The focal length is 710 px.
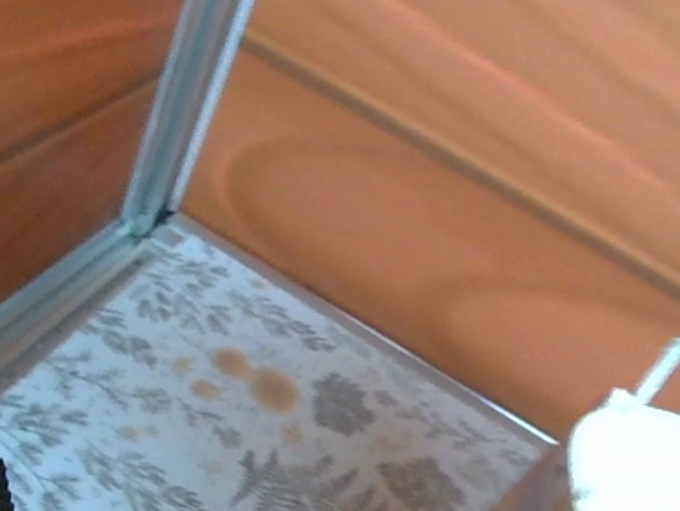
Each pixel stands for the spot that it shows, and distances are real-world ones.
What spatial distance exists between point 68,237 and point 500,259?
37.6 centimetres

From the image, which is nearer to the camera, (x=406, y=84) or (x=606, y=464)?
(x=606, y=464)

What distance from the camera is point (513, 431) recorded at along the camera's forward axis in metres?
0.66

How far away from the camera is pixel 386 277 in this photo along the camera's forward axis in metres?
0.67

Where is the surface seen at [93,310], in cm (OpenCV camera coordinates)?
(-19.2, 4.2, 55.1)

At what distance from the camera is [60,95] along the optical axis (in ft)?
1.54

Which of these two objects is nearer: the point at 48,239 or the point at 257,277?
the point at 48,239

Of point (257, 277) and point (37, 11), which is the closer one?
point (37, 11)

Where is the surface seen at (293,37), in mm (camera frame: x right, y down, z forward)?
(-39, -182, 589)

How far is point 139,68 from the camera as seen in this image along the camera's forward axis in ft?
1.83

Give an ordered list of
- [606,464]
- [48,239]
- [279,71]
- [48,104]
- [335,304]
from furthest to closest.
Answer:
[335,304] → [279,71] → [48,239] → [48,104] → [606,464]

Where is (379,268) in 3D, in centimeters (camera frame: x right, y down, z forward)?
(3.7, 1.2, 67.0)

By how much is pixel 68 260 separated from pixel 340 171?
250mm

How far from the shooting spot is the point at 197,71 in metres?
0.61

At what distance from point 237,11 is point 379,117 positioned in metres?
0.15

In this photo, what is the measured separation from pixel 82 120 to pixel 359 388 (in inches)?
12.12

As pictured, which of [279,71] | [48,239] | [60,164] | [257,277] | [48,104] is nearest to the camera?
[48,104]

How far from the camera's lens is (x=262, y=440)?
525 mm

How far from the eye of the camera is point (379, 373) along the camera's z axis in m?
0.63

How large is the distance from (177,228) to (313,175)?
5.67 inches

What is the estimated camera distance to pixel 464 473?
0.58m

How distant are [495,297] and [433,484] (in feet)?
0.58

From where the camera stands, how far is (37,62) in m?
0.42
